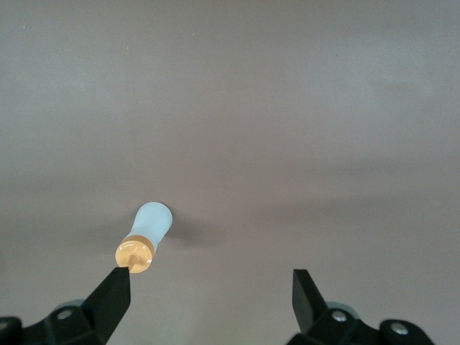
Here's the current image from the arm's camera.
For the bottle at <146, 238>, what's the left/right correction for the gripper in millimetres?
117 millimetres to the left, roughly.
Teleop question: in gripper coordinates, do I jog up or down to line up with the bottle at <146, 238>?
You'd move down.
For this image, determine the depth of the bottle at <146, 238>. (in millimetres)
422 millimetres from the camera.
